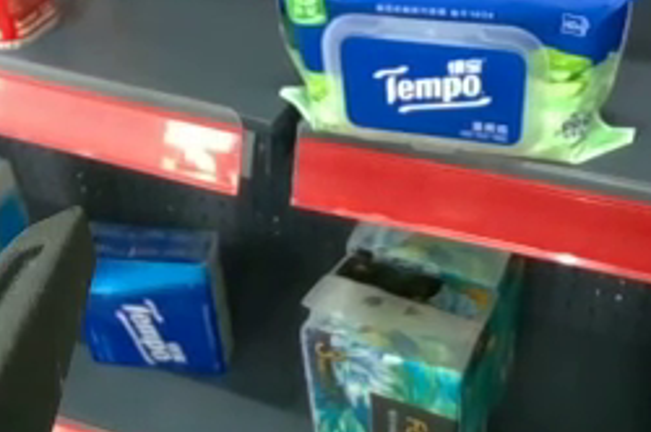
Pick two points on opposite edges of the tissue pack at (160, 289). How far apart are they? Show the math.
Physical size ~ 13.3 cm
Edge pixels: (154, 366), (166, 229)
Size in the image = sqrt((166 - 154)**2 + (366 - 229)**2) = 138 px
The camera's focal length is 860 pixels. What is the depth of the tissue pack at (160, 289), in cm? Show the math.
Depth = focal length * physical size / size in the image = 860 * 13.3 / 138 = 82.9 cm
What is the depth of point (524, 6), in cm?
40.1
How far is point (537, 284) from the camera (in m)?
0.896
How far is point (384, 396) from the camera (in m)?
0.666
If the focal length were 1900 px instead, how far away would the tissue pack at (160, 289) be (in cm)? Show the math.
Depth = focal length * physical size / size in the image = 1900 * 13.3 / 138 = 183.1 cm
